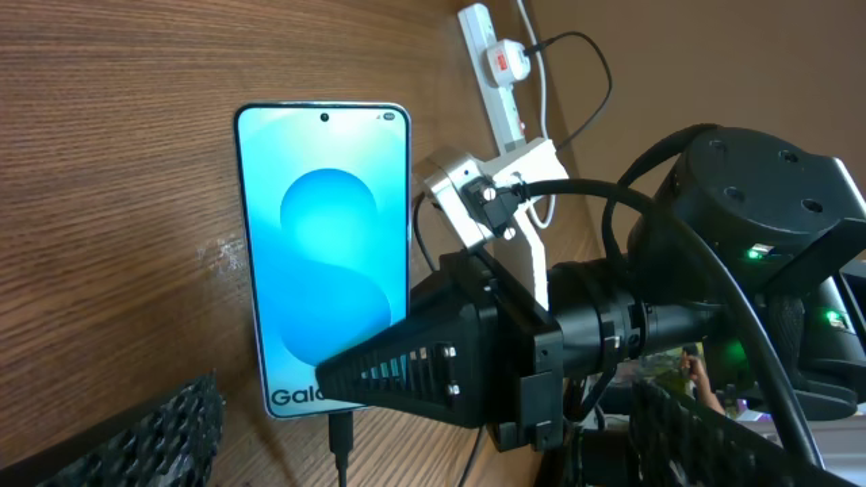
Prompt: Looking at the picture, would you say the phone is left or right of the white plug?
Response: Left

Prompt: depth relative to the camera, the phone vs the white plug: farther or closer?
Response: Closer

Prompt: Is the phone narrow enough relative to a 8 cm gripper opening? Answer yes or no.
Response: Yes

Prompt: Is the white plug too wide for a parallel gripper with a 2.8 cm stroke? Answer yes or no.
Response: Yes

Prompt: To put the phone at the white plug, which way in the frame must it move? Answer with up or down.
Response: Up

